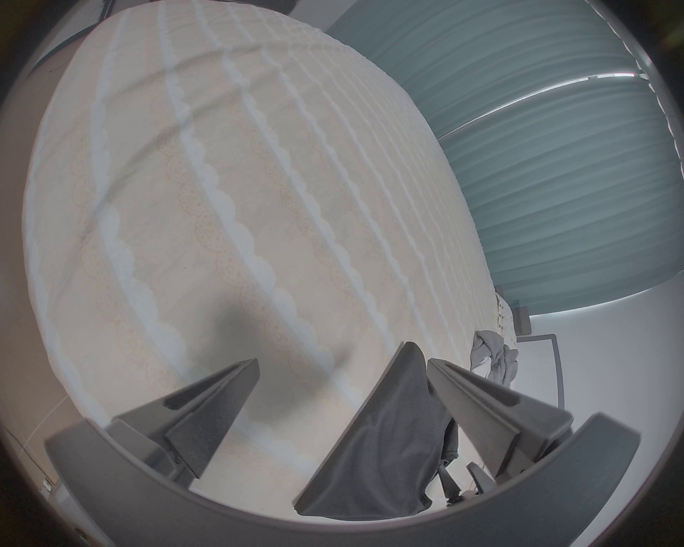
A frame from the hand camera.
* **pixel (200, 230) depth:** 10.2 centimeters
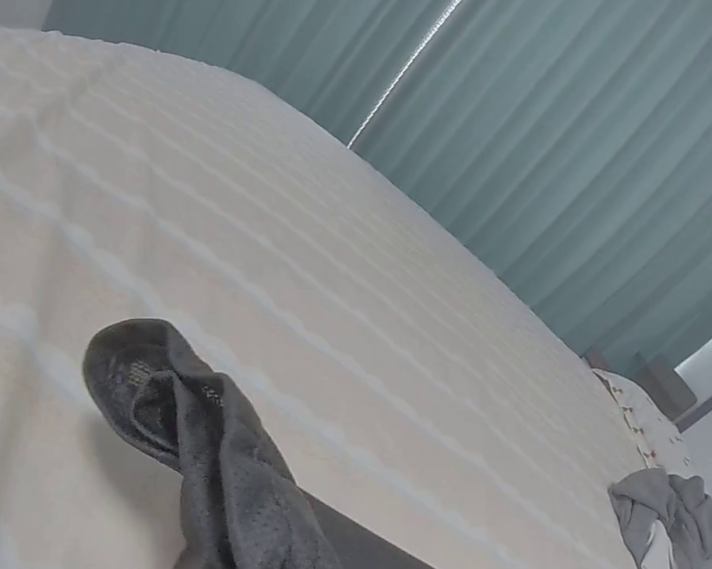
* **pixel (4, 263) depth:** 15.7 centimeters
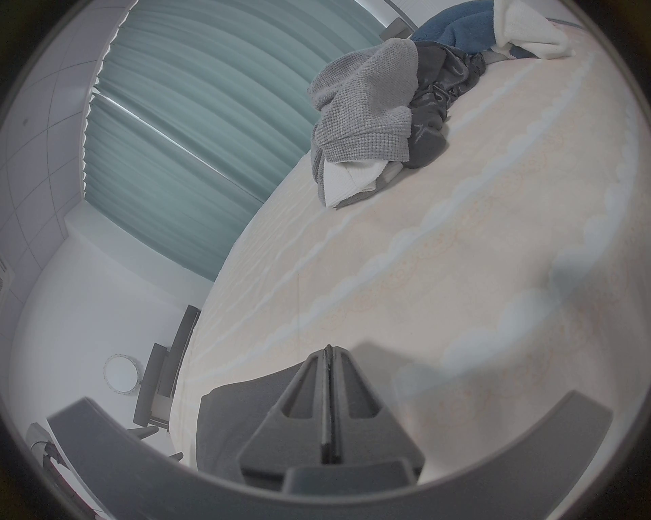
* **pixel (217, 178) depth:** 132.7 centimeters
